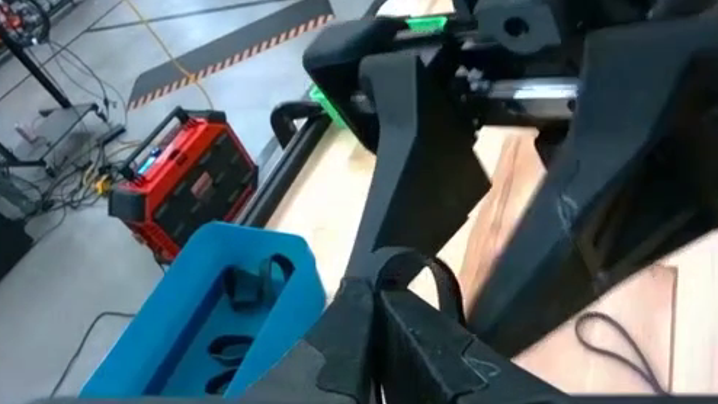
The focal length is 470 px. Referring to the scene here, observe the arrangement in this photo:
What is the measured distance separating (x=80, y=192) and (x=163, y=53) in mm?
1494

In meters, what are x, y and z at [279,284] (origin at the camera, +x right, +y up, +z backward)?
(-0.073, -0.075, -0.423)

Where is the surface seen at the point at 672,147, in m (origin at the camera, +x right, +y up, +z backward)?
(0.068, 0.012, -0.106)

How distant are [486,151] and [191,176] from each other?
1.390 metres

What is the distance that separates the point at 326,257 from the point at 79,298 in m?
1.845

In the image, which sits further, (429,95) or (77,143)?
(77,143)

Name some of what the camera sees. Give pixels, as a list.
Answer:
- black rubber band [422, 273]

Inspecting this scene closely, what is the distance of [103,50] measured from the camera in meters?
3.994

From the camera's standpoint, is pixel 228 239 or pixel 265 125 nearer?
pixel 228 239

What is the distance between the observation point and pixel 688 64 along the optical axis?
8.9 cm

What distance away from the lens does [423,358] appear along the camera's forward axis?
0.225 feet

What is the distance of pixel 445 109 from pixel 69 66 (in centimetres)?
440.6

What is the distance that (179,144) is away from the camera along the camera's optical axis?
64.33 inches

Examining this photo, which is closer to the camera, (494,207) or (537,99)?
(537,99)

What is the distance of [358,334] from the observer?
76 mm

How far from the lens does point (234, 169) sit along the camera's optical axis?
72.10 inches

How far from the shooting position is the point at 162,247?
1.641 meters

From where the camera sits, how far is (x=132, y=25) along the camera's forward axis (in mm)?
4207
